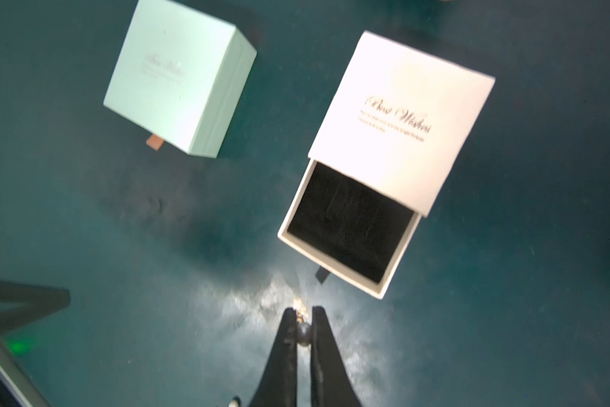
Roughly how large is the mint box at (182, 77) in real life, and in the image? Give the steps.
True size ≈ 10.2 cm
Edge pixels: (120, 53), (238, 99)
Size in pixels = √((238 − 120)² + (99 − 53)²) = 127 px
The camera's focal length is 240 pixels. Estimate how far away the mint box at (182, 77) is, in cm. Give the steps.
Depth = focal length × true size / size in pixels = 240 × 10.2 / 127 = 19.3 cm
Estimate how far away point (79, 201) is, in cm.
26.4
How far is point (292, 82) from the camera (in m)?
0.20
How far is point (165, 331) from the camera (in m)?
0.23
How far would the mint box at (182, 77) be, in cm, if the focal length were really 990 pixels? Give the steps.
Depth = focal length × true size / size in pixels = 990 × 10.2 / 127 = 79.5 cm
